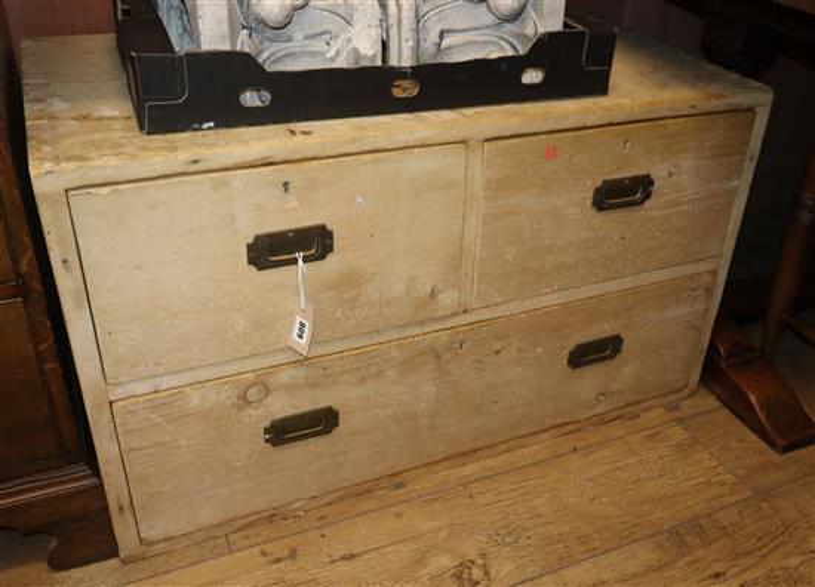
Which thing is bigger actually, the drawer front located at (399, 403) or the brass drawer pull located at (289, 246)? the drawer front
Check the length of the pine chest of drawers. 0.81 m
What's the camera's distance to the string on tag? 1.38 m
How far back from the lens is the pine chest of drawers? 1.43 m
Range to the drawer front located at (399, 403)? 1.54 m
